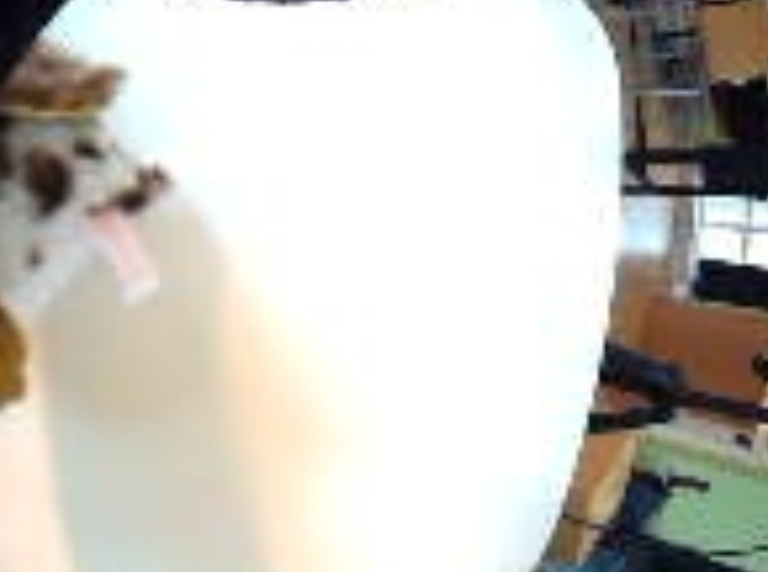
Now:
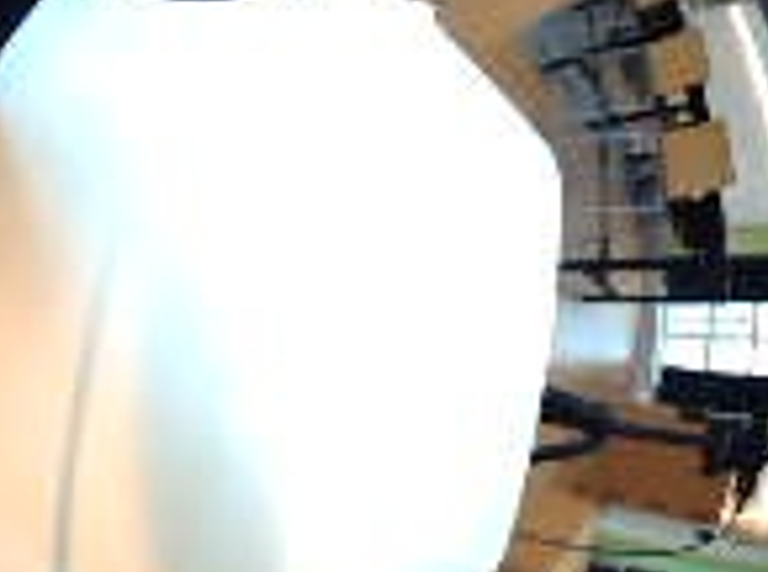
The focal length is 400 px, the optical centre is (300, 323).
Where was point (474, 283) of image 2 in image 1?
[524, 228]
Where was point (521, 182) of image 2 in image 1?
[578, 60]
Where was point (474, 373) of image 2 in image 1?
[524, 363]
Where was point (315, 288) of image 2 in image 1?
[219, 320]
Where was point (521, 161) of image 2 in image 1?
[574, 29]
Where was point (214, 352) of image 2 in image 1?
[44, 483]
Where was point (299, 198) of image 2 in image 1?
[150, 143]
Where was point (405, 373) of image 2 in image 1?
[417, 404]
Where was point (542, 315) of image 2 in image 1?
[610, 249]
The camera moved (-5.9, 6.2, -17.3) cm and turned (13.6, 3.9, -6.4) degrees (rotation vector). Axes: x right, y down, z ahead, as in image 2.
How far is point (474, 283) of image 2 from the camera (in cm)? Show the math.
Same point in image 1: (524, 228)
Lens distortion: too large to triangulate
Depth ~ 46.1 cm
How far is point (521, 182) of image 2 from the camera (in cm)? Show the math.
Same point in image 1: (578, 60)
Lens distortion: too large to triangulate
Depth ~ 52.9 cm
